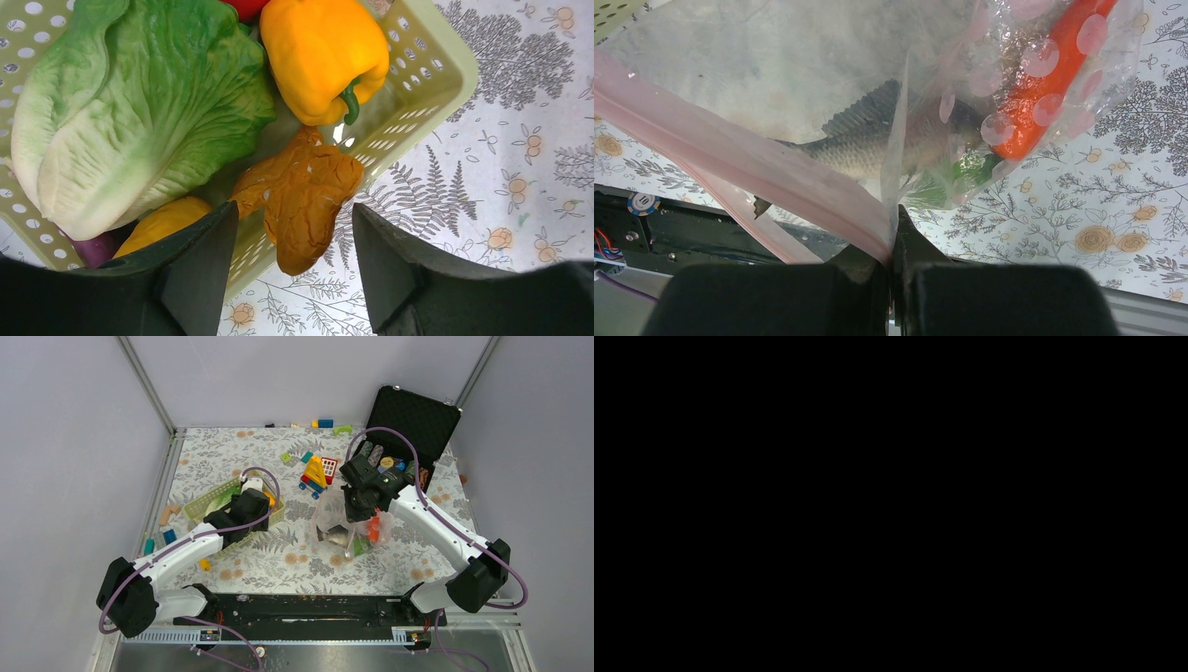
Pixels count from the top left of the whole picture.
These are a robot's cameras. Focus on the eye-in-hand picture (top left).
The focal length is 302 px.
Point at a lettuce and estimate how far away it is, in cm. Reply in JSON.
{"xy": [133, 105], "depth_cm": 15.6}
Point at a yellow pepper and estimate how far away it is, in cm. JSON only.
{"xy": [322, 49], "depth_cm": 16.4}
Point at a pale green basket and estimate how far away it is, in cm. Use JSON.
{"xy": [427, 63], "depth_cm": 17.0}
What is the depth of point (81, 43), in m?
0.140
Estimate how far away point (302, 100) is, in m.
0.174
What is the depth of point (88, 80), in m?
0.146
